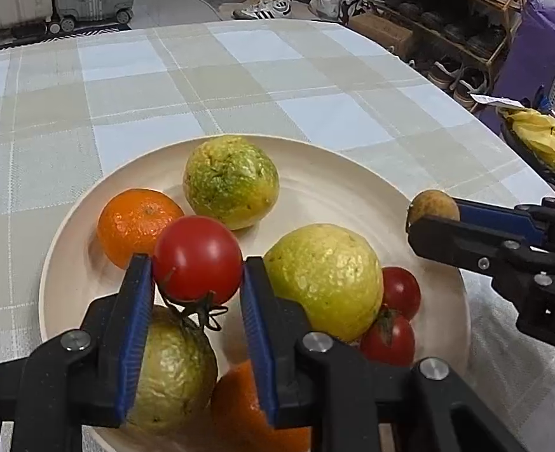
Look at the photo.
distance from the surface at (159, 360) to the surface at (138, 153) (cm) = 18.9
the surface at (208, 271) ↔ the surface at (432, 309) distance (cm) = 16.8
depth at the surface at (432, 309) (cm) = 22.7
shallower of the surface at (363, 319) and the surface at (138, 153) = surface at (363, 319)
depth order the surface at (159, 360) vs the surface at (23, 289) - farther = surface at (23, 289)
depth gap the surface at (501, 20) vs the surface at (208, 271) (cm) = 127.1
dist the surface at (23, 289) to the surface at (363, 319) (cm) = 18.3
